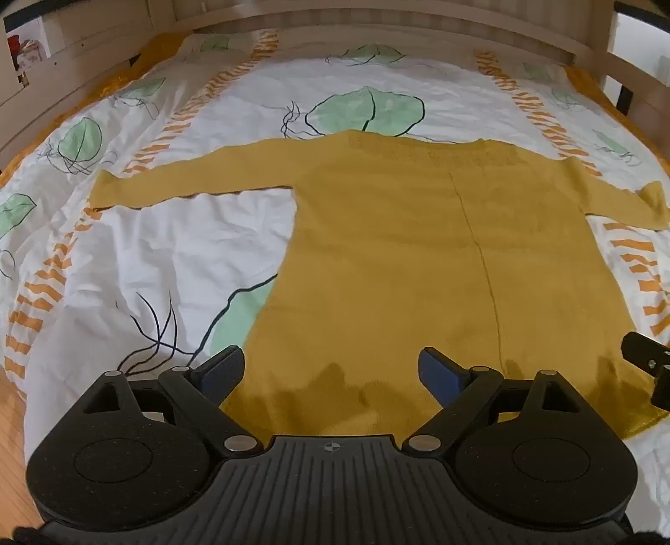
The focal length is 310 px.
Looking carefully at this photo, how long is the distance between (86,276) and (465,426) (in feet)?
1.24

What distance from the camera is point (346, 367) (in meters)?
0.24

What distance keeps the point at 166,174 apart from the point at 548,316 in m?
0.56

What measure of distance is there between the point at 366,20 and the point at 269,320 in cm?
132.9

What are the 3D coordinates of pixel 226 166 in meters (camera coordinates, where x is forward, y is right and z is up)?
(0.442, -0.163, 0.176)

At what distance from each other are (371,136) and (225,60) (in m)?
0.81

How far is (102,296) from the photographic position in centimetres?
25.5

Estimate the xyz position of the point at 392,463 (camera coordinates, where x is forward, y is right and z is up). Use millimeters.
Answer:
(58, 13, -39)

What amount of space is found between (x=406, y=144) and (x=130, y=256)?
0.44 metres

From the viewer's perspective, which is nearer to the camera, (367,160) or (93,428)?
(93,428)

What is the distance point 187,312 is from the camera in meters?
0.28

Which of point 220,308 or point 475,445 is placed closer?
point 475,445

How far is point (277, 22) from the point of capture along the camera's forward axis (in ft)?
3.23

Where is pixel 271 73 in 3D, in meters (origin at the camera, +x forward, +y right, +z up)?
(0.781, -0.182, 0.625)

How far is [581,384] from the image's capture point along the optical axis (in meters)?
0.20

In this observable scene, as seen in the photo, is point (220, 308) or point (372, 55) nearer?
point (220, 308)

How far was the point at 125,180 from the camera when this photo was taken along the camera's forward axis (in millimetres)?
453

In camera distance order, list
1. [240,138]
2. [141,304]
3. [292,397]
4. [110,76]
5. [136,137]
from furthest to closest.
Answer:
[110,76] → [136,137] → [240,138] → [141,304] → [292,397]

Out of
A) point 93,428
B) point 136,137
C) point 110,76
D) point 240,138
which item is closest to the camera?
point 93,428

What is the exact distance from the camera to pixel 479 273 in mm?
290

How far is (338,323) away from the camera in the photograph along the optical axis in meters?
0.27

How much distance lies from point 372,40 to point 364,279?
1.15 metres

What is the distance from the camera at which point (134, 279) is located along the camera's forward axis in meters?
0.29
